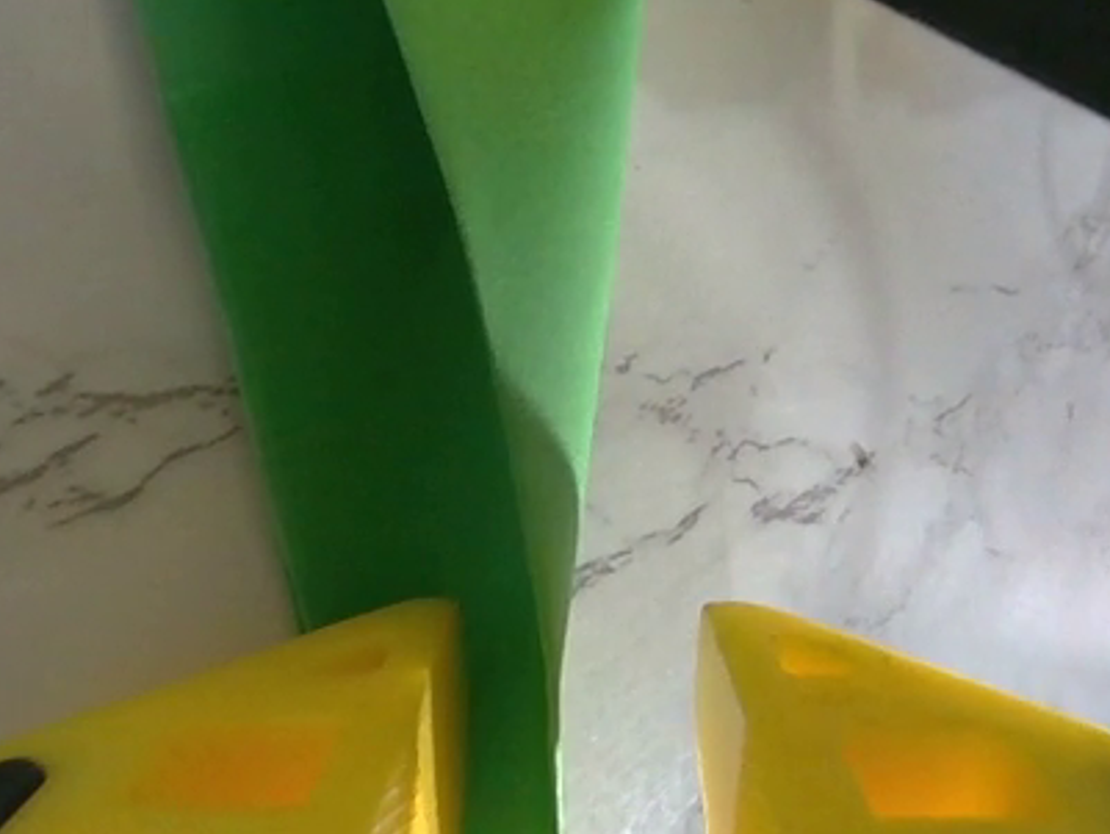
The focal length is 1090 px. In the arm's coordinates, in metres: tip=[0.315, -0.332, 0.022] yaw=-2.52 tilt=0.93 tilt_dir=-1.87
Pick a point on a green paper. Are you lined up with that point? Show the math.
Green paper: at (399, 59)
Going straight down, the gripper lands at: (511, 634)
Offset right in the picture ≈ -0.014 m
Offset up in the picture ≈ 0.052 m
Picture right, in the arm's axes = (cos(yaw), sin(yaw)) = (cos(-2.52), sin(-2.52)) = (-0.813, -0.582)
Picture up, in the arm's axes = (-sin(yaw), cos(yaw)) = (0.582, -0.813)
Move = offset right × picture right + offset up × picture up = -0.014 × (-0.813, -0.582) + 0.052 × (0.582, -0.813) = (0.042, -0.034) m
Goal = tip + move = (0.315, -0.332) + (0.042, -0.034) = (0.357, -0.366) m
Length of the move = √(0.042² + (-0.034)²) = 0.054 m
Lined up (within 0.02 m)? 0.054 ≥ 0.02, so no
